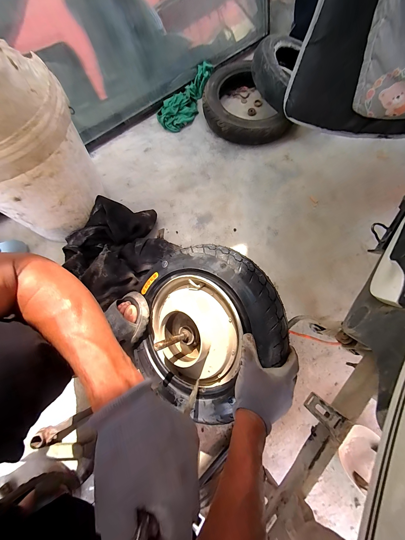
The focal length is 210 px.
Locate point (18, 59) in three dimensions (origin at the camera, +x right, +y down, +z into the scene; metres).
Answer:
(-0.396, -0.452, 0.442)

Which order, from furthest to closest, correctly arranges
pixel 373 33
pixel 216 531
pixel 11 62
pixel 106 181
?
pixel 106 181
pixel 11 62
pixel 373 33
pixel 216 531

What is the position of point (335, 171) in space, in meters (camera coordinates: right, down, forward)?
(0.496, -0.366, 0.765)

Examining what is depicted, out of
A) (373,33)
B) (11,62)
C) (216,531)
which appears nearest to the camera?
(216,531)

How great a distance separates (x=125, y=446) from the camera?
0.169 meters

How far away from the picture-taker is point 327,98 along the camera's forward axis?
51.5cm

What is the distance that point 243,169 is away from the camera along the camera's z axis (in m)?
0.765

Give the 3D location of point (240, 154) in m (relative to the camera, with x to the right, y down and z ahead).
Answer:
(0.145, -0.440, 0.784)

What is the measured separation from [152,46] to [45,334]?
4.145 ft

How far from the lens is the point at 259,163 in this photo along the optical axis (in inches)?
30.35

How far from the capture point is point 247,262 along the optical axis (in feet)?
1.395

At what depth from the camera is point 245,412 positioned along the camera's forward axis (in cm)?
31.4

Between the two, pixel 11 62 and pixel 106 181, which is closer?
pixel 11 62

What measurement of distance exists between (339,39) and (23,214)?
2.656ft

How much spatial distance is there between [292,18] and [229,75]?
19.86 inches

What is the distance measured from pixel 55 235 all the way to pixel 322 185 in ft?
2.999

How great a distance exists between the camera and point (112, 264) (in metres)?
0.599

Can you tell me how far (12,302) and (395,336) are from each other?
45.4cm

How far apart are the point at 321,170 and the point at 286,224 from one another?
0.897 feet

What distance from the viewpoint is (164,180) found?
761 millimetres

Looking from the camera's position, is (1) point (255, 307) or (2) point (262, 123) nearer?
(1) point (255, 307)

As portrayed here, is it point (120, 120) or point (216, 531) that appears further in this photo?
point (120, 120)

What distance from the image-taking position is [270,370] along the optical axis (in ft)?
1.160
